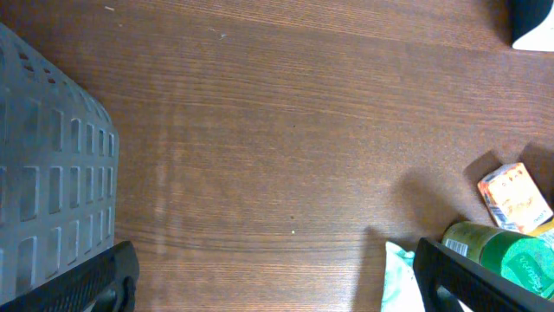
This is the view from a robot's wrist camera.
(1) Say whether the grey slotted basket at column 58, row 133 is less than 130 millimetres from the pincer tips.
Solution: no
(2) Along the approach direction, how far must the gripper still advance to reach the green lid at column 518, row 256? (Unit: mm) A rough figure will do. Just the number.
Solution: 129
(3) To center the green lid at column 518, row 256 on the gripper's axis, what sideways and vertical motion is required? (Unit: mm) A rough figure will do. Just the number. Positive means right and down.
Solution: +232, +132
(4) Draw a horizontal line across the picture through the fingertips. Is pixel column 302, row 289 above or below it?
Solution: below
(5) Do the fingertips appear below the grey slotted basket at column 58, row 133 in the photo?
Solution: yes
